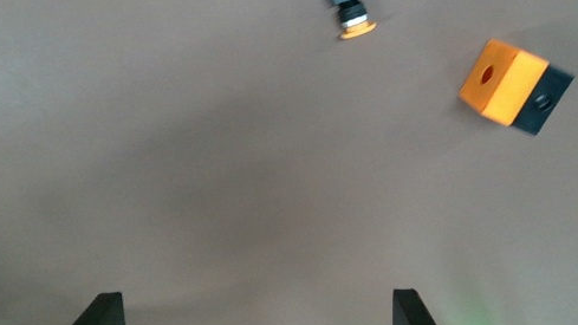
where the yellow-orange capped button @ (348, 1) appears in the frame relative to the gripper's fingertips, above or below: above
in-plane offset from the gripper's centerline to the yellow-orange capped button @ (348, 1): 75 mm right, 159 mm up
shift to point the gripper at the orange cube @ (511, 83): 234 mm right, 75 mm up
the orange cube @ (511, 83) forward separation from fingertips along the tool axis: 296 mm
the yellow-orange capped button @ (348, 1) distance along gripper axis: 330 mm
